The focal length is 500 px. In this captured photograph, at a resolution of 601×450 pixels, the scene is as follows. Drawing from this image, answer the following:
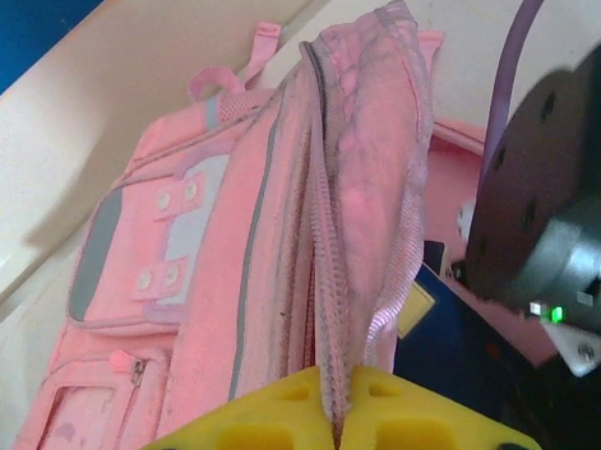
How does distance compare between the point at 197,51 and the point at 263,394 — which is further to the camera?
the point at 197,51

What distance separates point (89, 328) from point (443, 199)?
0.263 meters

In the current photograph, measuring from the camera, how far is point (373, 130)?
0.122m

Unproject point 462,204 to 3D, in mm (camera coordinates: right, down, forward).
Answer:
(97, -12, 296)

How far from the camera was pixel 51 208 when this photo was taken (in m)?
0.498

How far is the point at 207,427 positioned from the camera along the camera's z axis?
71 mm

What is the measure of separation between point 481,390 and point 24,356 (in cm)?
40.3

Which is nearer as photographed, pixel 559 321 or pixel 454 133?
pixel 559 321

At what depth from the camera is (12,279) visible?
20.21 inches

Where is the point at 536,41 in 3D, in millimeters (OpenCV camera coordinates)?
(193, -151, 393)

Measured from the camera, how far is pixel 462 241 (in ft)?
0.900

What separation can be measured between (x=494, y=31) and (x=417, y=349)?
0.290 m

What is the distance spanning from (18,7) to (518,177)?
15.92 inches

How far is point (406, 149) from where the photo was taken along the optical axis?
119mm

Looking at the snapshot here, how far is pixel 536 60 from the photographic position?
0.385 meters

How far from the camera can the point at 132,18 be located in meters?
0.439

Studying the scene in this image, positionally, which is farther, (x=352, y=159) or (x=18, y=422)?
(x=18, y=422)

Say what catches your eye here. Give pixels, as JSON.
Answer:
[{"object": "backpack", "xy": [204, 324]}]
